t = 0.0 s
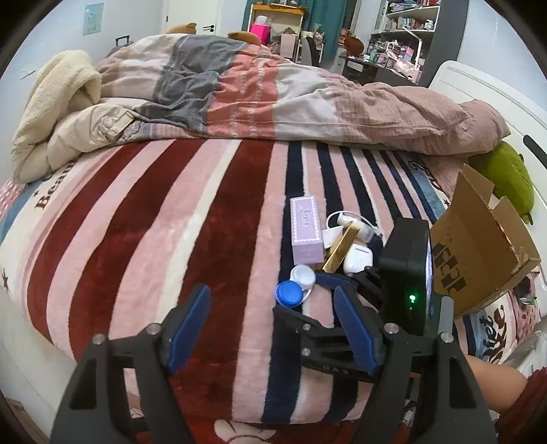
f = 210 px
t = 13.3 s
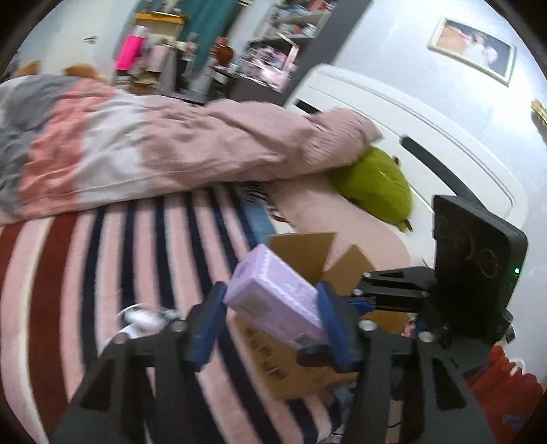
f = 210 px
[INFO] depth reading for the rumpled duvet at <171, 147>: 37.7 cm
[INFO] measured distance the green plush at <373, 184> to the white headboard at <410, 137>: 34.9 cm
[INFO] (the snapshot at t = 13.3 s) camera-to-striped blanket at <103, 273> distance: 25.1 cm
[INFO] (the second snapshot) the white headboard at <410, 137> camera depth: 66.4 cm
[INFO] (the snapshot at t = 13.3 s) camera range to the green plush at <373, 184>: 60.9 cm
